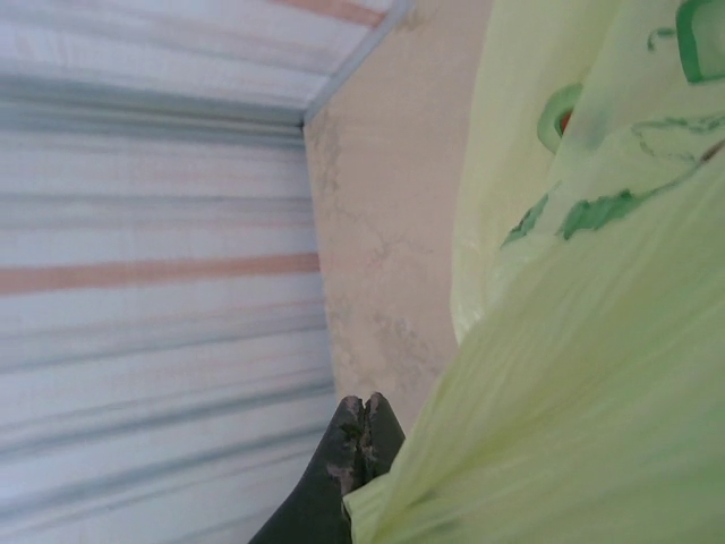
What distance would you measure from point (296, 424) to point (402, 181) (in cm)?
46.9

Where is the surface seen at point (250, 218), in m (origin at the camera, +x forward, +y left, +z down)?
(0.780, 0.190, -0.089)

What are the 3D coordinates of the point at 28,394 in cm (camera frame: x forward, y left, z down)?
(59.9, 44.8, 17.0)

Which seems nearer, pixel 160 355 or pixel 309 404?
pixel 160 355

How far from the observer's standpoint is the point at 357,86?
60.3 cm

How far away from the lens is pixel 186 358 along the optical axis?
69.9 centimetres

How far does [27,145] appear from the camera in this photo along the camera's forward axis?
0.636 meters

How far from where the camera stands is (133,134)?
2.315ft

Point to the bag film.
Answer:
(566,375)

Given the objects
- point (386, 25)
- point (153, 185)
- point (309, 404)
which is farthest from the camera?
point (309, 404)

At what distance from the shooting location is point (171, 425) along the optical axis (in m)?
0.675

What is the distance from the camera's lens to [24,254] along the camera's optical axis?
2.027ft

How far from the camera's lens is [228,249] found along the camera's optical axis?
0.753m

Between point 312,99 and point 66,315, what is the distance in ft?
1.666

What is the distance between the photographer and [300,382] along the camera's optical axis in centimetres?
78.1

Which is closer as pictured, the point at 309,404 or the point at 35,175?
the point at 35,175

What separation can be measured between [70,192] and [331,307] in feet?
1.396

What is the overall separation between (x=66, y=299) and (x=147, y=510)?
0.328 metres
